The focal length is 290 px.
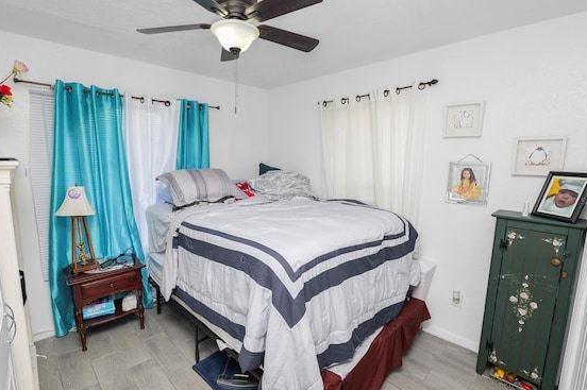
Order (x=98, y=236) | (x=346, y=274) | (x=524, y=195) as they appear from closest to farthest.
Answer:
(x=346, y=274) < (x=524, y=195) < (x=98, y=236)

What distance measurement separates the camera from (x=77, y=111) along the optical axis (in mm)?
2321

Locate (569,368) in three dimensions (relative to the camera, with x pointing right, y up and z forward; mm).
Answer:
(1535, -970, 1683)

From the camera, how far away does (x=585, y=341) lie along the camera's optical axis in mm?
1245

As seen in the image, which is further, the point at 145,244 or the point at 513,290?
the point at 145,244

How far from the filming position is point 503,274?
1987mm

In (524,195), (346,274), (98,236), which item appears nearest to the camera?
(346,274)

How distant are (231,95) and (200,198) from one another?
147 centimetres

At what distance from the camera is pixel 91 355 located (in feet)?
6.95

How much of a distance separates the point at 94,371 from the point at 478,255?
3001 millimetres

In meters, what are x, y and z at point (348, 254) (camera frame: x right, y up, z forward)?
(0.32, -0.36, 1.76)

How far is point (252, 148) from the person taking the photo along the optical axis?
12.4 feet

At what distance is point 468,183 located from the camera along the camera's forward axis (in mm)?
2366

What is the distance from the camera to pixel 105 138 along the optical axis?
250 centimetres

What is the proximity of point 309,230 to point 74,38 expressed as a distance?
7.65 ft

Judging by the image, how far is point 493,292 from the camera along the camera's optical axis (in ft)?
6.65

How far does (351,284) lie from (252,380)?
0.96 metres

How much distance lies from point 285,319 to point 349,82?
2.46 metres

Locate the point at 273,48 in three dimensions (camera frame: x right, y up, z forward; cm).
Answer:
(-17, 122, 244)

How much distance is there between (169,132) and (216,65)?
82cm

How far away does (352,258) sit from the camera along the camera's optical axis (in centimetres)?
178

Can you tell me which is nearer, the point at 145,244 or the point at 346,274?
the point at 346,274
